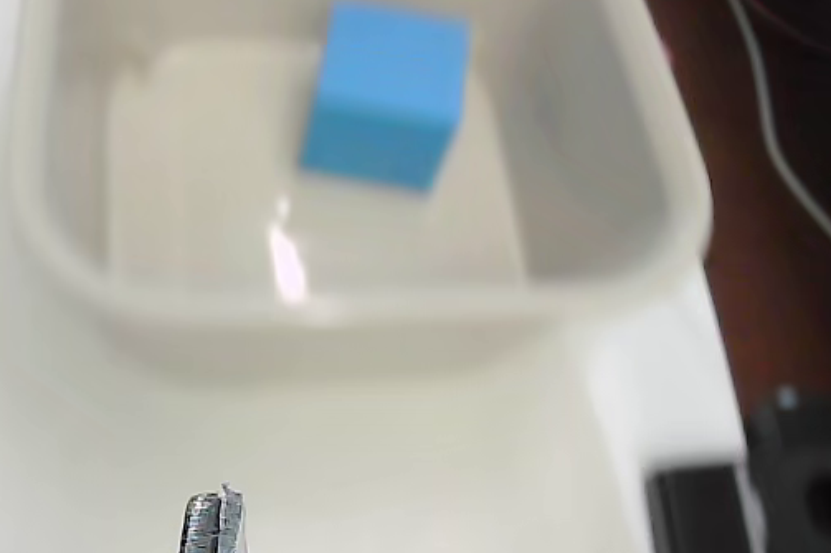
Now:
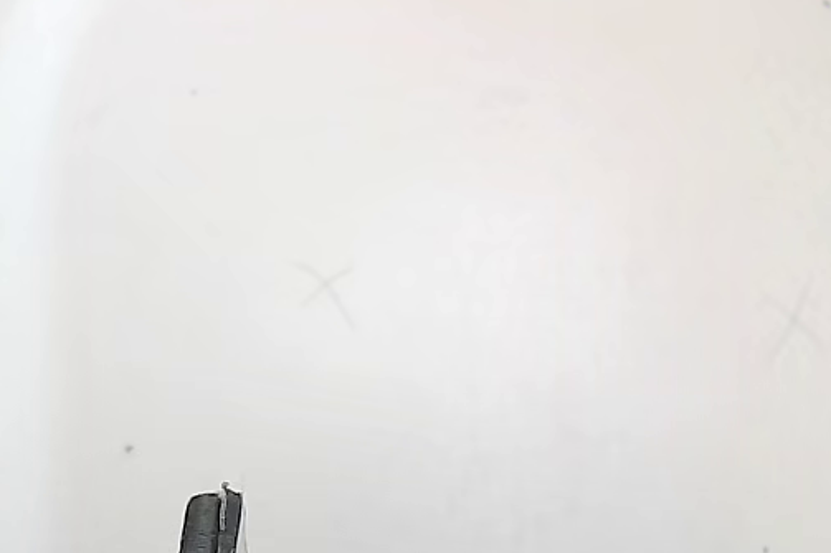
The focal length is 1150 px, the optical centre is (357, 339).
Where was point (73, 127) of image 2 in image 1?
out of view
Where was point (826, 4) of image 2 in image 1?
out of view
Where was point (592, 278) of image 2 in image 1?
out of view
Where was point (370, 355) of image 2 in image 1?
out of view
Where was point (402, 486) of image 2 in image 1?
out of view
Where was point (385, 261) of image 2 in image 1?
out of view
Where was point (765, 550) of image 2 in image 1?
out of view
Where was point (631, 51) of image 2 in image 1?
out of view
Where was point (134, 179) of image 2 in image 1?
out of view
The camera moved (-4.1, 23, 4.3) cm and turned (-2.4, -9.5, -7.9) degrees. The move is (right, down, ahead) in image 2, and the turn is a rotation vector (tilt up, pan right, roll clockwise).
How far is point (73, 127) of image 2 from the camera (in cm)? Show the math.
Same point in image 1: out of view, so can't triangulate
Depth by eye ~ 24.7 cm
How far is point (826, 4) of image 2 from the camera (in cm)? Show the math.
Same point in image 1: out of view, so can't triangulate
Depth by eye ~ 28.3 cm
